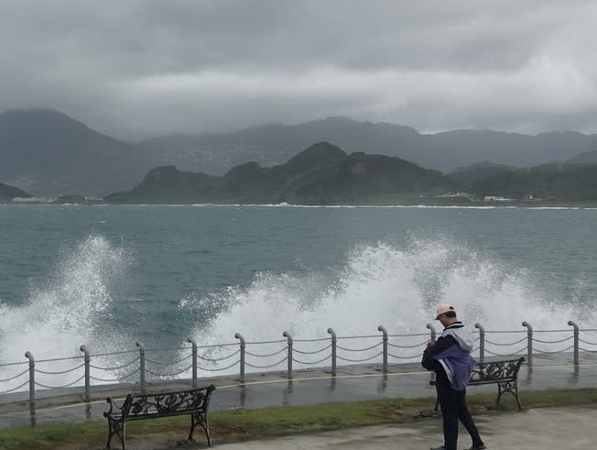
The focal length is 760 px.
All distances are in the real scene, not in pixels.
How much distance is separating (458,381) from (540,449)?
1716 mm

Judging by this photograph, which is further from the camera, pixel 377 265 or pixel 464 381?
pixel 377 265

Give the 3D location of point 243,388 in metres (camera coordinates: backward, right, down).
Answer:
(-16.81, -1.22, 3.58)

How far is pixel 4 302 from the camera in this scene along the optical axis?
46.8m

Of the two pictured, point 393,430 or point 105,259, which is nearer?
point 393,430

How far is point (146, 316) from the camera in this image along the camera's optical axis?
135ft

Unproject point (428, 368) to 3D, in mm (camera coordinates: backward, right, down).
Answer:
(-10184, 1736, 1927)

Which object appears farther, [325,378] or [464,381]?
[325,378]

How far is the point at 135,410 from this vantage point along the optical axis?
10.9 meters

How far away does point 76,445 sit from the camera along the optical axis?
11032 millimetres

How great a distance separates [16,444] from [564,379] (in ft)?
40.8

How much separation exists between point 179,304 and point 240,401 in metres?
30.7

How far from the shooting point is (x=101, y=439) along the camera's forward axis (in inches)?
449

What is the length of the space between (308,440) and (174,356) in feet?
62.5

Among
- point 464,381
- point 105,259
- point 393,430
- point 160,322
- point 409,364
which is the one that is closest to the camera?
point 464,381

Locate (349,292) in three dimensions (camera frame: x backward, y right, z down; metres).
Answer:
(-36.31, 2.43, 3.24)

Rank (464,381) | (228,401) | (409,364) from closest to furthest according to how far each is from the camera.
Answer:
(464,381)
(228,401)
(409,364)

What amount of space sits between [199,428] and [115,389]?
524 centimetres

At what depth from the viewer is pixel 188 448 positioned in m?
10.9

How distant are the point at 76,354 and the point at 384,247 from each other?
44363mm

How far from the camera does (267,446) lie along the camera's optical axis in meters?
10.9

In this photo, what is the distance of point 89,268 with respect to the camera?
70487 mm

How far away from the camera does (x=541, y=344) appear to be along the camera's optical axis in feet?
97.5
